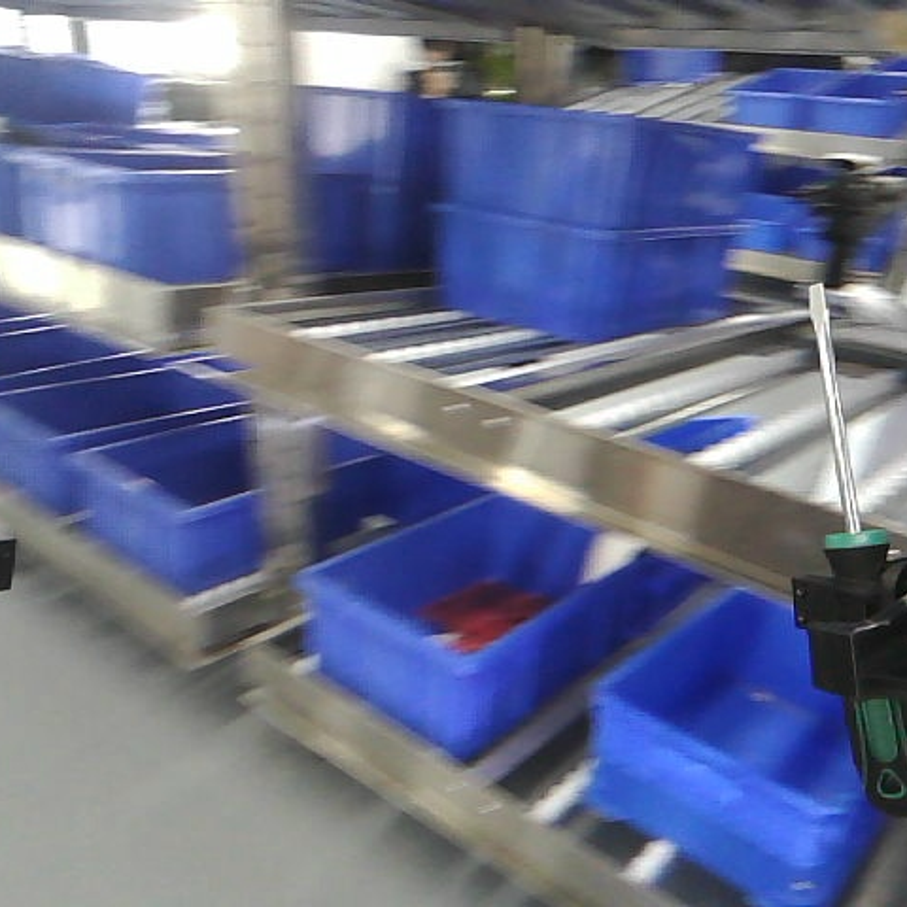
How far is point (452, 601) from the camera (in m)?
1.608
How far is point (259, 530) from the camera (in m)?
1.655
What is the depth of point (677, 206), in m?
1.413
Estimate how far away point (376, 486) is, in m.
1.878
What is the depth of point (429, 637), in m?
1.321
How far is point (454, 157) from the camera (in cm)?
172.6
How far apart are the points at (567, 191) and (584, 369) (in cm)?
40.2
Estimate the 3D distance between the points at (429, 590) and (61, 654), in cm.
94.1
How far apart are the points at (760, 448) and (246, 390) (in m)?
1.619
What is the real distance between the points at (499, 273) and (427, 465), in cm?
57.0
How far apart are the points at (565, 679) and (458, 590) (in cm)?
31.5
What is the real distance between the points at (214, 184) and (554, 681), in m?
0.927
